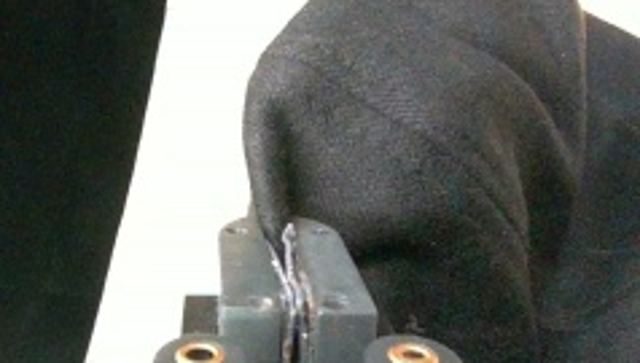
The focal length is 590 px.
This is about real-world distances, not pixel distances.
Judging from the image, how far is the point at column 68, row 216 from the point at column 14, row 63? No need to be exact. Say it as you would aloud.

Thirteen inches

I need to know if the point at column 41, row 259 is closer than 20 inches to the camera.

No

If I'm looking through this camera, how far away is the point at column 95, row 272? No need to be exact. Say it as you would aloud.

Fifty inches

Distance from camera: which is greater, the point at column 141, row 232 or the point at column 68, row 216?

The point at column 68, row 216

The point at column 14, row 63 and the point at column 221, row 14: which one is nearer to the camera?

The point at column 221, row 14

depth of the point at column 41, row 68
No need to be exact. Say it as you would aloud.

Forty-four inches

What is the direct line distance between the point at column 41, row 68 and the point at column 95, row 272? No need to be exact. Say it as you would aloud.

Eighteen inches

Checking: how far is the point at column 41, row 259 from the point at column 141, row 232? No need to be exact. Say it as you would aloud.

Twenty-six inches

